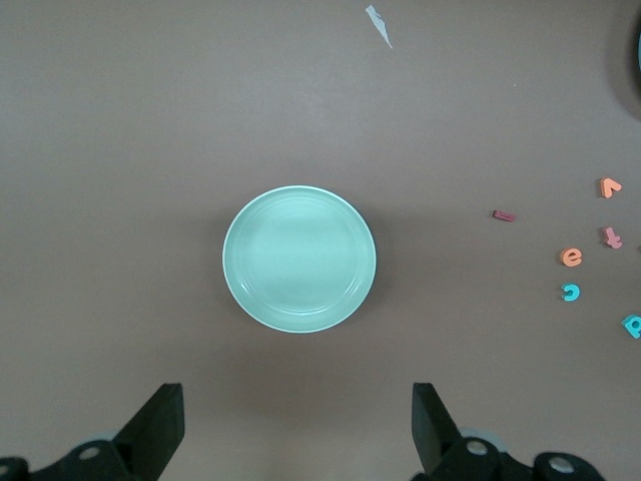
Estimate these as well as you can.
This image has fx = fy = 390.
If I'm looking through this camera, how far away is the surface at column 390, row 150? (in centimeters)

49.2 cm

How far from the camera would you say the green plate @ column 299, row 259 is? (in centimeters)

51.7 cm

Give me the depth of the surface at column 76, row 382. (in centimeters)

56.3 cm

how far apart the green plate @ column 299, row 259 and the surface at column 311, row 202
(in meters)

0.077 m

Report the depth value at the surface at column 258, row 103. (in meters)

0.477 m

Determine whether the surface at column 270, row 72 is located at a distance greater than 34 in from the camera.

Nope

